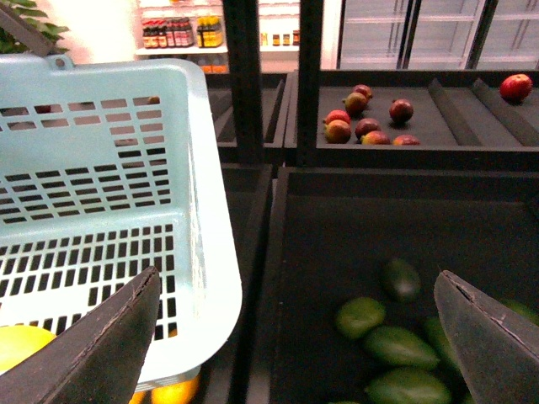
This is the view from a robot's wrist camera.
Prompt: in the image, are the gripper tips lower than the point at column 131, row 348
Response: No

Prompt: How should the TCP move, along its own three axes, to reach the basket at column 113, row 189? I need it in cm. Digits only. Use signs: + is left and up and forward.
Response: 21, -12, 30

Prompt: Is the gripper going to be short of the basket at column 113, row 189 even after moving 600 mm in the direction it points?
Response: No

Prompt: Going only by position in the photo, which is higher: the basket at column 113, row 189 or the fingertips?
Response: The basket at column 113, row 189

